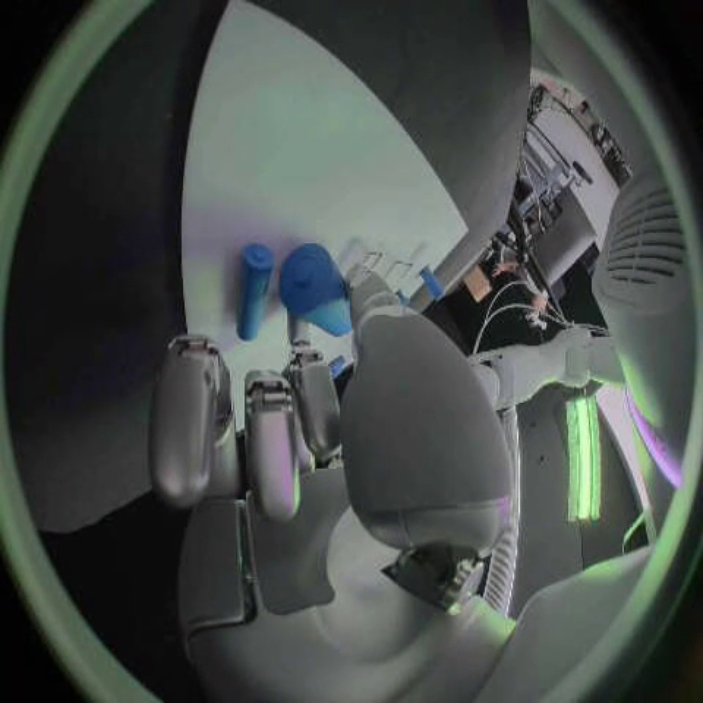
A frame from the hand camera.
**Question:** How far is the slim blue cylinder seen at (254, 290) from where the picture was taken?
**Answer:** About 8.5cm.

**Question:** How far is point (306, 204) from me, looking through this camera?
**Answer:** About 8.6cm.

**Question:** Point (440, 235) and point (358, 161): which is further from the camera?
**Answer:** Point (440, 235).

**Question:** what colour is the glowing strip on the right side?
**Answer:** it's bright green.

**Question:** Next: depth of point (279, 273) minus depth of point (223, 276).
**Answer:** About 2.7cm.

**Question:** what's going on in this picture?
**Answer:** a fisheye view shows a grey robot hand reaching over a pale table with a few blue objects on it, with a cluttered area of cables and equipment in the background.

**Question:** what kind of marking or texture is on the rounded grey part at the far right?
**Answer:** it has a row of dark, curved slots like a vent.

